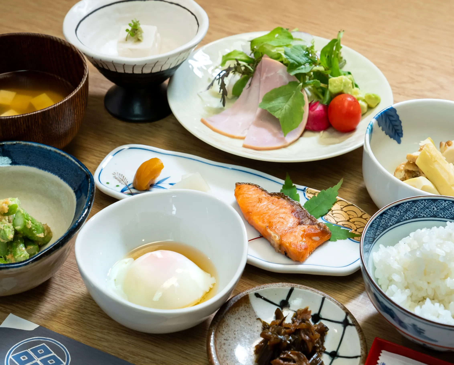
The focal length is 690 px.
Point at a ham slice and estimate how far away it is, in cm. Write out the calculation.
Pixel: (265, 119)
Endpoints: (269, 148), (276, 61)
Span in pixels = √((276 - 269)² + (148 - 61)²) = 87 px
True span ≈ 7.7 cm
Distance from the camera = focal length × true span / span in pixels = 690 × 7.7 / 87 = 61.1 cm
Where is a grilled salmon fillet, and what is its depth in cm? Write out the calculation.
Pixel: (281, 221)
Endpoints: (234, 188), (316, 247)
Span in pixels = √((316 - 234)² + (247 - 188)²) = 101 px
True span ≈ 7.3 cm
Distance from the camera = focal length × true span / span in pixels = 690 × 7.3 / 101 = 49.9 cm
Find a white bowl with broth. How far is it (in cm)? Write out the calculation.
Pixel: (177, 234)
Endpoints: (78, 265), (247, 238)
Span in pixels = √((247 - 78)² + (265 - 238)²) = 171 px
True span ≈ 11.7 cm
Distance from the camera = focal length × true span / span in pixels = 690 × 11.7 / 171 = 47.2 cm
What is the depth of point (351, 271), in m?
0.482
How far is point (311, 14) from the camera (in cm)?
82.8
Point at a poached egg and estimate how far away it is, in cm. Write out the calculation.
Pixel: (160, 280)
Endpoints: (108, 277), (214, 283)
Span in pixels = √((214 - 108)² + (283 - 277)²) = 106 px
True span ≈ 7.0 cm
Distance from the camera = focal length × true span / span in pixels = 690 × 7.0 / 106 = 45.6 cm
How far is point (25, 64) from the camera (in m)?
0.606
